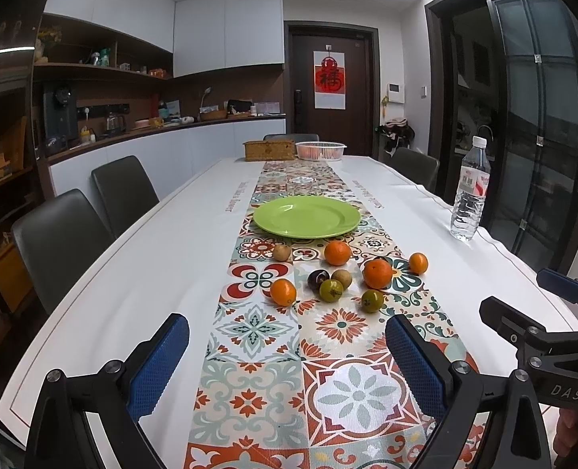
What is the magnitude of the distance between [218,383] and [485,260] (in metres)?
0.49

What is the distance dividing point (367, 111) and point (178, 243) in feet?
8.45

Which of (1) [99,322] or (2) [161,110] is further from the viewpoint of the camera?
(2) [161,110]

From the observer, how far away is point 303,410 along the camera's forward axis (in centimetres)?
17.0

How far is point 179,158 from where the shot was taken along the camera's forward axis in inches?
70.76

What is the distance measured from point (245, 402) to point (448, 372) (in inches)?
7.05

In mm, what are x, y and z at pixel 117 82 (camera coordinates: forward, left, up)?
(1304, 1342, 1226)

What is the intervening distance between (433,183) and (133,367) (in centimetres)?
94.8

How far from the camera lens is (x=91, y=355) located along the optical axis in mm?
196

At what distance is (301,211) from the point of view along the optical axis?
55.5 centimetres

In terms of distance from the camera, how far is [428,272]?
0.34 m

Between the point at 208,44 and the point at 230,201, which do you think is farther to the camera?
the point at 208,44

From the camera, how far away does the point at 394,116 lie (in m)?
2.20

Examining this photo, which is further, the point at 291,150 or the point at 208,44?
the point at 208,44

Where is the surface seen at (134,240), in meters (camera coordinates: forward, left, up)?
(0.461, 0.337, -0.010)

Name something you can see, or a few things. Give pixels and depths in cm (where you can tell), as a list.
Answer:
- wicker box (269, 149): 118.6 cm
- clear water bottle (472, 189)
- patterned table runner (290, 375): 20.4 cm
- empty green plate (307, 217): 52.4 cm
- white plastic basket (321, 150): 114.9 cm

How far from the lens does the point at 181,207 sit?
2.072 feet

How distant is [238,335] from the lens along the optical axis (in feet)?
0.82
